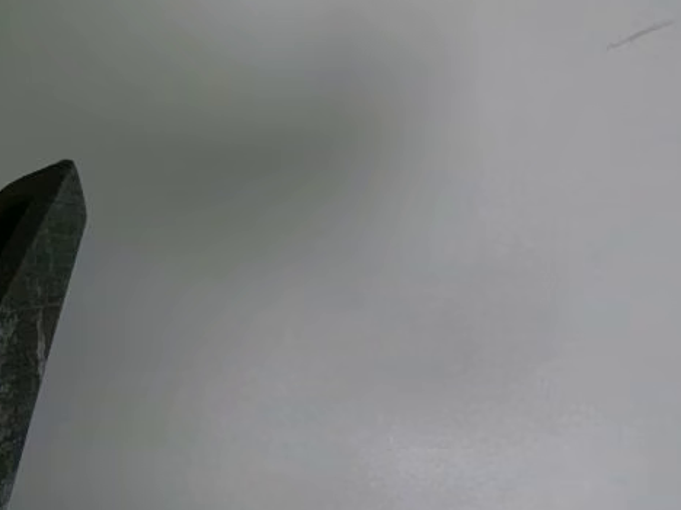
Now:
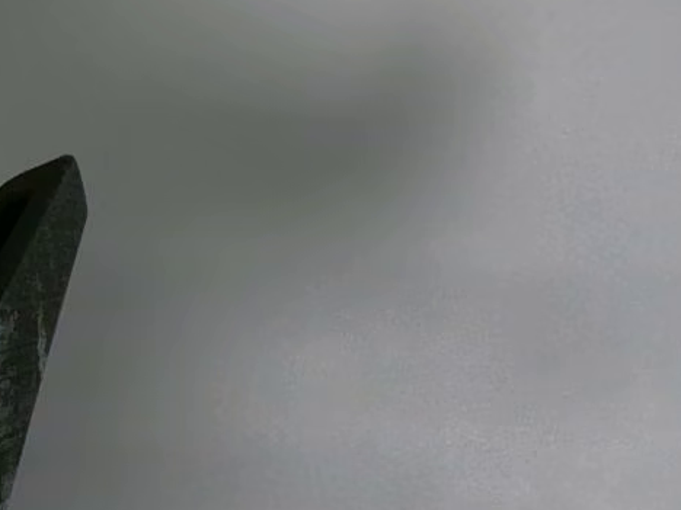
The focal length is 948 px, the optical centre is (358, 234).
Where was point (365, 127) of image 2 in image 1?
[327, 241]
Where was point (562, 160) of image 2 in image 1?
[499, 268]
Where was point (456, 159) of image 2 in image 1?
[406, 268]
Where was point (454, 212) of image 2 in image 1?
[406, 315]
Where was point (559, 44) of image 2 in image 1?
[495, 167]
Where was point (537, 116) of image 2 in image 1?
[477, 230]
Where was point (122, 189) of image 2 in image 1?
[113, 297]
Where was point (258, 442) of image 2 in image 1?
out of view
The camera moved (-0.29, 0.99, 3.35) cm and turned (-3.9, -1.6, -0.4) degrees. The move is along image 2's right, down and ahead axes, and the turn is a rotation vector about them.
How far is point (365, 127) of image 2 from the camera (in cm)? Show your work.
Same point in image 1: (327, 241)
Lens distortion: small
With the camera's turn undone = (327, 241) rotated by (3.9, 1.6, 0.4) degrees = (354, 176)
Shift in y = 176 - 127 = 49 px
Pixels from centre = 176 - 234 = -58 px
Depth = (focal length * move down - pixels from centre * move ahead) / shift = (948 * 0.99 - (-58) * 3.35) / 49 = (938.52 - (-194.3)) / 49 = 1132.82 / 49 = 23.1 cm
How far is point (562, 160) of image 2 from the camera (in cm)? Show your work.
Same point in image 1: (499, 268)
Lens distortion: small
With the camera's turn undone = (499, 268) rotated by (3.9, 1.6, 0.4) degrees = (526, 205)
Shift in y = 205 - 160 = 45 px
Pixels from centre = 205 - 234 = -29 px
Depth = (focal length * move down - pixels from centre * move ahead) / shift = (948 * 0.99 - (-29) * 3.35) / 45 = (938.52 - (-97.15)) / 45 = 1035.67 / 45 = 23.0 cm
